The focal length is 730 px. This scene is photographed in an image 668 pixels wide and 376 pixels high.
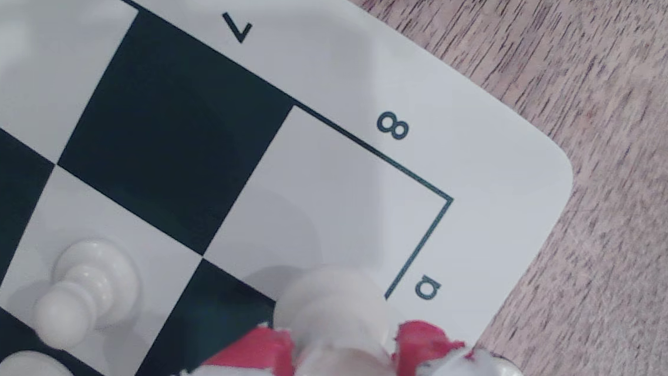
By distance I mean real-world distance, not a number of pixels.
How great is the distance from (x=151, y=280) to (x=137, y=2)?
5.8 cm

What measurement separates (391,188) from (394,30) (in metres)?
0.03

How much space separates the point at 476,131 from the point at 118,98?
0.07m

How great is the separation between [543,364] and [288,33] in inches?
3.54

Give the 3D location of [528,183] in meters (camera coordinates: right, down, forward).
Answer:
(0.040, -0.001, 0.144)

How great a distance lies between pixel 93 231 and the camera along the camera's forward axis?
14.5cm

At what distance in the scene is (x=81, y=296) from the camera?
0.12 meters

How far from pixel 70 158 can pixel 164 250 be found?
0.092ft

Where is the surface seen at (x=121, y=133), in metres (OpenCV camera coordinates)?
(-0.043, -0.011, 0.142)

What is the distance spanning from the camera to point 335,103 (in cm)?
14.1

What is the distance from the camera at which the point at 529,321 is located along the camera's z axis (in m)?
0.15

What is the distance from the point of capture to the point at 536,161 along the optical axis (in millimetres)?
143

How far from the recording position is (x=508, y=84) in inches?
5.56

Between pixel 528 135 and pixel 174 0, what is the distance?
76 mm

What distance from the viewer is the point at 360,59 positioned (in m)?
0.14

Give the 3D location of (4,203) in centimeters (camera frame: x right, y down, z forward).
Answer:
(-7.2, 0.3, 14.4)

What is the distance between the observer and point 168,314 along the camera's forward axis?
0.15 meters

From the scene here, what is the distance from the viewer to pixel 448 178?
0.472 feet
